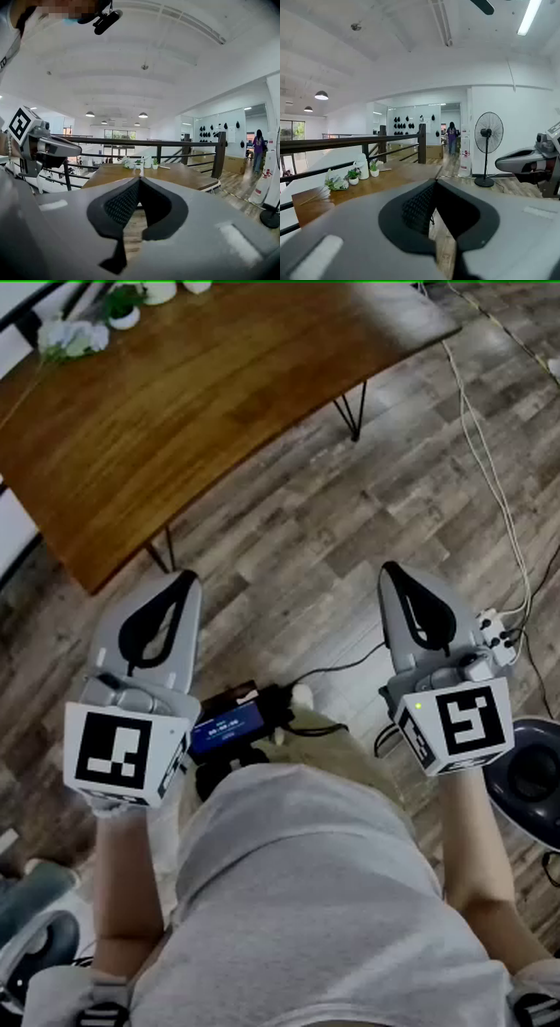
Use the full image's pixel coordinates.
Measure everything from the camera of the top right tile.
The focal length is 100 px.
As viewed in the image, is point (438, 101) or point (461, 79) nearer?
point (461, 79)

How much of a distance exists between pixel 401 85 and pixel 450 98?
2.243 metres

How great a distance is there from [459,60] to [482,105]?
4.240 ft

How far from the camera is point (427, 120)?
441.1 cm

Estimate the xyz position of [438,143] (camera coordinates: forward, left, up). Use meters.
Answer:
(4.278, -0.781, -0.163)

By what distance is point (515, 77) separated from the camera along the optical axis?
141.4 centimetres

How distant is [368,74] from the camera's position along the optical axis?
307.4 cm

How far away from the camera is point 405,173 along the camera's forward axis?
0.827 m

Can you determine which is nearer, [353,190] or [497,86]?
[353,190]

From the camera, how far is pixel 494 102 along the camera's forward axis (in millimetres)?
1743

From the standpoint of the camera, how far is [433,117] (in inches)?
168.60

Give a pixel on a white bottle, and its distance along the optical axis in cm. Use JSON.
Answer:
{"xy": [362, 166], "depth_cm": 67.0}

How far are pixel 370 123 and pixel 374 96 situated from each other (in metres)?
1.184

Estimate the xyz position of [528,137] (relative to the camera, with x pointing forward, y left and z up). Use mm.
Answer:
(1468, -2398, 23)

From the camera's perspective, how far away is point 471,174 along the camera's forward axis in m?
2.207

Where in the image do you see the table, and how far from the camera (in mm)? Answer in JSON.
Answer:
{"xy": [375, 180], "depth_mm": 680}

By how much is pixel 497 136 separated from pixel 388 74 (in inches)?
135.00

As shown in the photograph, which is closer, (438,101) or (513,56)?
(513,56)

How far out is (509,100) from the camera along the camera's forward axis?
158.7cm
